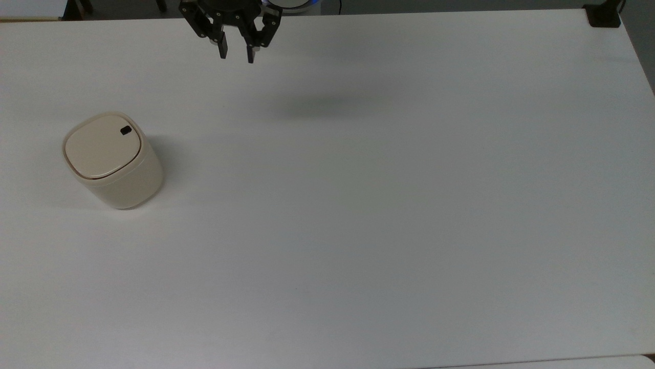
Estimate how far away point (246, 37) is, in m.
0.644
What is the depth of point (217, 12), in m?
0.596
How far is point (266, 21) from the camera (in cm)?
61.5
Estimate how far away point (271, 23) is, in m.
0.613
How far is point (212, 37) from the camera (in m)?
0.653
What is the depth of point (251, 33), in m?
0.638
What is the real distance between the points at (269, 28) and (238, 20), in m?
0.043
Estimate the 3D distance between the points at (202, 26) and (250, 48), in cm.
7.2
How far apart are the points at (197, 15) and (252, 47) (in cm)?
8.7
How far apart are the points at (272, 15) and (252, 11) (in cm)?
2.7
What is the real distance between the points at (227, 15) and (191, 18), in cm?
5.4
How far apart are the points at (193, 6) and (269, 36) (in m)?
0.107
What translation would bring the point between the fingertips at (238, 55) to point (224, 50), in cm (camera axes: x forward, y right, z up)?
-0.5, -1.9, 0.5
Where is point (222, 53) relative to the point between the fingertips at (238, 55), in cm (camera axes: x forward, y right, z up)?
-1.4, -2.0, -0.1
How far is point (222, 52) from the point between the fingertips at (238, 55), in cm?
2.7
